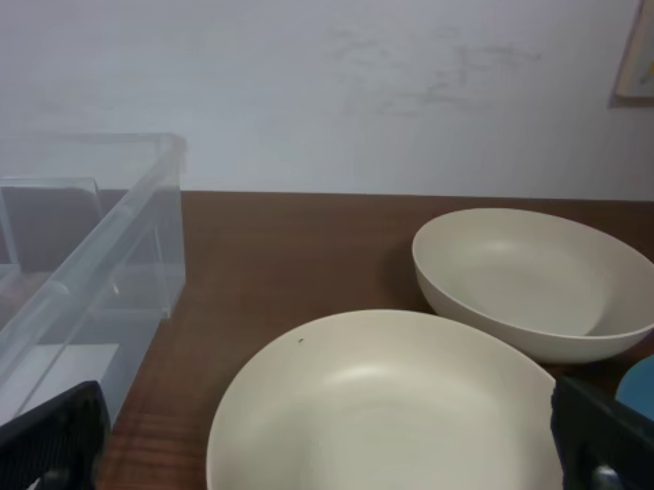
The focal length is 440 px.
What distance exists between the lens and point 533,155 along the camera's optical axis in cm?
58.8

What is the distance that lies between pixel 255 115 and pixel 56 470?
1.787 feet

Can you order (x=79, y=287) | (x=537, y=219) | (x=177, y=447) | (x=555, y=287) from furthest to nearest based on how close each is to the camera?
(x=537, y=219) → (x=555, y=287) → (x=177, y=447) → (x=79, y=287)

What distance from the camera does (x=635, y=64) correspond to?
1.685 ft

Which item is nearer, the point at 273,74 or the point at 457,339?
the point at 457,339

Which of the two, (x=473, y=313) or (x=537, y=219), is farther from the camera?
(x=537, y=219)

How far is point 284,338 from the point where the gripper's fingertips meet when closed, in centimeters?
20.2

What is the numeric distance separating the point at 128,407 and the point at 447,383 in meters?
0.220

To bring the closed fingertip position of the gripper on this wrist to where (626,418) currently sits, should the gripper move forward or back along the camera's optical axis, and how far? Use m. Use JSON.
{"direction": "back", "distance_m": 0.021}

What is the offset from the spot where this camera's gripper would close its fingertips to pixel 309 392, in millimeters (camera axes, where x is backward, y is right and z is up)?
(-204, -10, -65)

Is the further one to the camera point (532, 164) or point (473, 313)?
point (532, 164)

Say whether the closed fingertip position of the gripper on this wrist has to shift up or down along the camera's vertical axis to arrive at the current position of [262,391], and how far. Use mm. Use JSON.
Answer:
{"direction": "down", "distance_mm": 57}

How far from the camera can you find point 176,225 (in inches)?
15.19

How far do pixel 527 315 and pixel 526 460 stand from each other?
0.508 feet

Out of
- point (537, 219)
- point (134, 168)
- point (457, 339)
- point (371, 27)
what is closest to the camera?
point (457, 339)

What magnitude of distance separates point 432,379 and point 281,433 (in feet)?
0.362

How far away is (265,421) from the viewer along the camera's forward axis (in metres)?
0.272

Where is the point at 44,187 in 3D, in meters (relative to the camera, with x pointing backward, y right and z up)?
(-0.395, -0.258, 0.053)

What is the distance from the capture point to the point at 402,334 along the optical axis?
0.314 meters

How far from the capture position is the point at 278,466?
0.263 m

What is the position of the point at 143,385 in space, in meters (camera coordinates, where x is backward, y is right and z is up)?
(-0.317, -0.133, -0.102)

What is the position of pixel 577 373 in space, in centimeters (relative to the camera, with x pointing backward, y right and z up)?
(-33.4, 18.8, -9.7)

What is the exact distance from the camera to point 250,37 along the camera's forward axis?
53.4 centimetres

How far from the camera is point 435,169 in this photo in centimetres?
60.2

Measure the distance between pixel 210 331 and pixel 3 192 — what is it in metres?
0.235

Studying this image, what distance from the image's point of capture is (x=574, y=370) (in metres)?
0.335

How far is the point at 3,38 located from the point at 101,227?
478 mm
